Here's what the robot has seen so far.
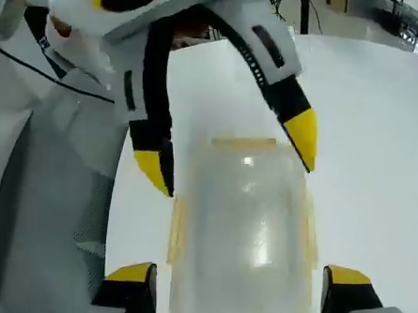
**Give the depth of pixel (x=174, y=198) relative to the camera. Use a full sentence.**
Relative to the camera, pixel (x=174, y=198) sits at a depth of 0.257 metres.

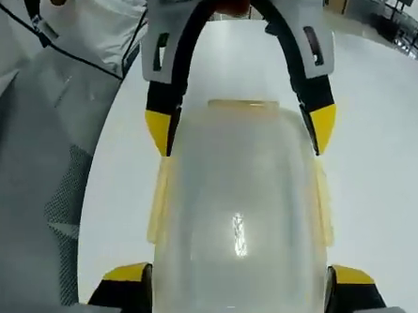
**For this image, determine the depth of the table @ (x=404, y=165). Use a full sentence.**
The range from the camera to the table @ (x=404, y=165) is 0.187 metres.

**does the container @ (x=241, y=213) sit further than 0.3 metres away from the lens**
No.

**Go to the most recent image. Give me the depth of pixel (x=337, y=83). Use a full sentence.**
The camera's distance to pixel (x=337, y=83) comes out to 0.287 metres.

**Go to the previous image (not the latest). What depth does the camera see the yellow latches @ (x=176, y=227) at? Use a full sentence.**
Along the camera's viewing axis, the yellow latches @ (x=176, y=227) are 0.231 metres out.

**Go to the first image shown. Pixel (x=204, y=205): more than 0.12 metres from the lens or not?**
Yes.

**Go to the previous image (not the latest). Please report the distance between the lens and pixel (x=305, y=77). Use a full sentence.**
The camera sees pixel (x=305, y=77) at a depth of 0.348 metres.

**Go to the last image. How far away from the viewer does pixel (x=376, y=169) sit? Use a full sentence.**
Along the camera's viewing axis, pixel (x=376, y=169) is 0.193 metres out.

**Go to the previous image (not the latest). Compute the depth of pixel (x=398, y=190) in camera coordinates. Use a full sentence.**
Pixel (x=398, y=190) lies at roughly 0.179 metres from the camera.

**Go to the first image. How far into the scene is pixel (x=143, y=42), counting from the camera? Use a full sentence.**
In camera coordinates, pixel (x=143, y=42) has a depth of 0.101 metres.

